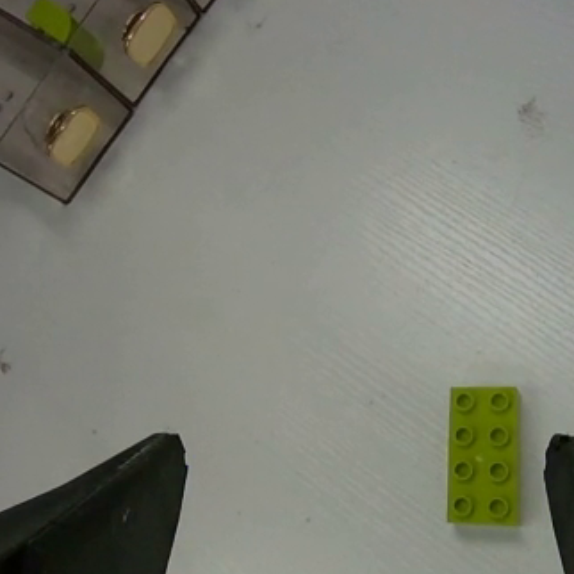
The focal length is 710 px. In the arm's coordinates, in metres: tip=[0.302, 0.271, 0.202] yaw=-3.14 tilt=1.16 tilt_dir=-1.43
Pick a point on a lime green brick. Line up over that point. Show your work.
Lime green brick: at (483, 478)
Spot straight below the gripper: (487, 505)
Offset right in the image ≈ -0.001 m
Offset up in the image ≈ 0.012 m
Image right, in the arm's axes = (cos(yaw), sin(yaw)) = (cos(-3.14), sin(-3.14)) = (-1.000, -0.002)
Image up, in the arm's axes = (-sin(yaw), cos(yaw)) = (0.002, -1.000)
Move = offset right · image right + offset up · image up = -0.001 · (-1.000, -0.002) + 0.012 · (0.002, -1.000) = (0.001, -0.012) m
Target = tip + move = (0.302, 0.271) + (0.001, -0.012) = (0.303, 0.259) m
Length of the move = √(0.001² + (-0.012)²) = 0.012 m
Lined up to begin with (within 0.02 m)? 0.012 < 0.02, so yes
